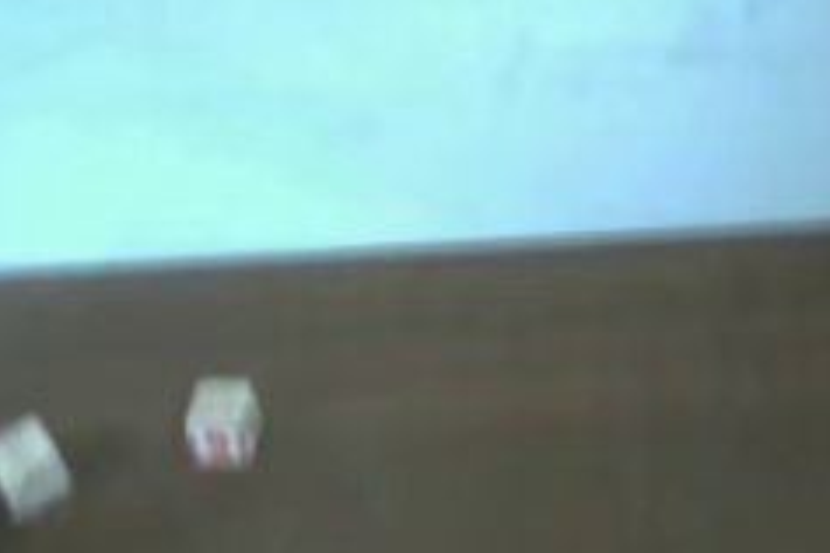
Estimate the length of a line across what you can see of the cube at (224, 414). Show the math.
Real size ≈ 4.8 cm
Opposite edges: (224, 379), (224, 470)
Size in the image = 470 − 379 = 91 px
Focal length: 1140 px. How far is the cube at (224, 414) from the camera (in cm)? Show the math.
Distance from the camera = focal length × real size ÷ size in the image = 1140 × 4.8 ÷ 91 = 60.1 cm
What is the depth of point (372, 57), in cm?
65.0
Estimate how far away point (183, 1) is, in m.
0.62
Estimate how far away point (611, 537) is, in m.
0.56
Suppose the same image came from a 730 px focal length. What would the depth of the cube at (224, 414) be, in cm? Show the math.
Distance from the camera = focal length × real size ÷ size in the image = 730 × 4.8 ÷ 91 = 38.5 cm
